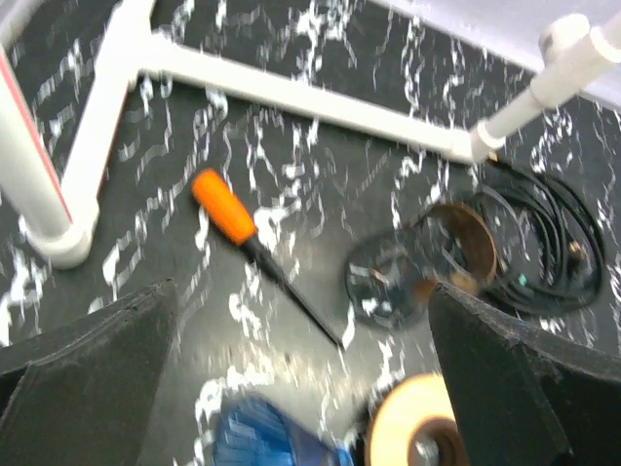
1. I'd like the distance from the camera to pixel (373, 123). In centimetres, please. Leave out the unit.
42.8
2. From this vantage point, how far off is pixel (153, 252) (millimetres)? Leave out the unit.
334
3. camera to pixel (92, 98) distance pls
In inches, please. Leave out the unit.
13.3
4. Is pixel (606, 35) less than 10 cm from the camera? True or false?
False.
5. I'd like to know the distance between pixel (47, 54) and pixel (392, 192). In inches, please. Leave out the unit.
13.4
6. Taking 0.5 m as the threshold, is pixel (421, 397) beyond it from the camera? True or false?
False.
